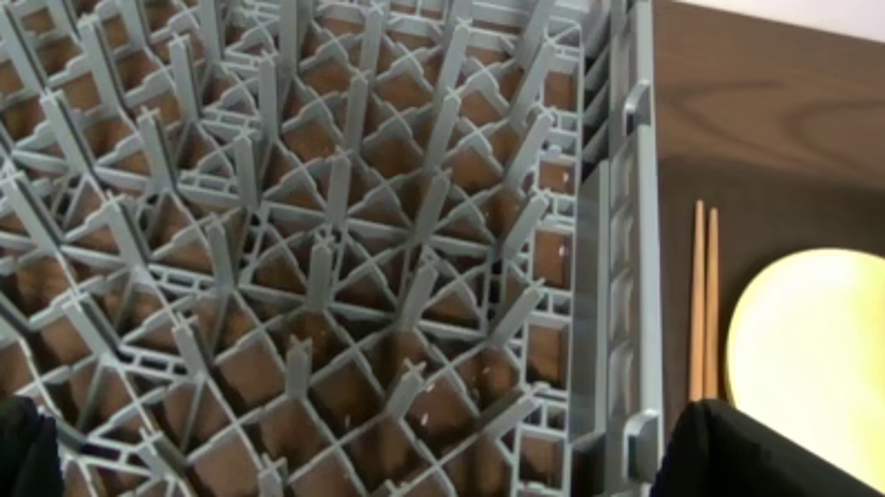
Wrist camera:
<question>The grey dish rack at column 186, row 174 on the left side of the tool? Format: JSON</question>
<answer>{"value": true}</answer>
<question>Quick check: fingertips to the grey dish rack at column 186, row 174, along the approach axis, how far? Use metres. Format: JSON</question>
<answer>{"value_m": 0.340}</answer>
